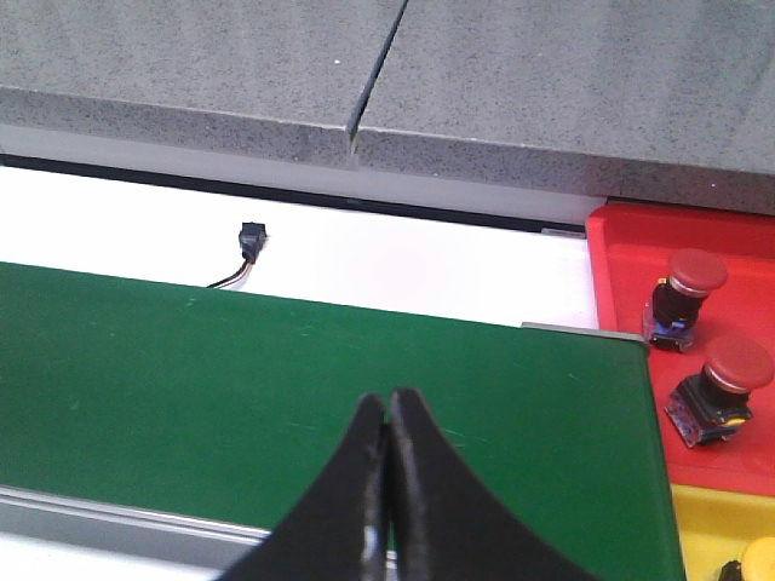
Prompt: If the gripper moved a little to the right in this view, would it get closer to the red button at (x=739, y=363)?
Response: yes

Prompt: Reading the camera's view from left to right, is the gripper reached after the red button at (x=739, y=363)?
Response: no

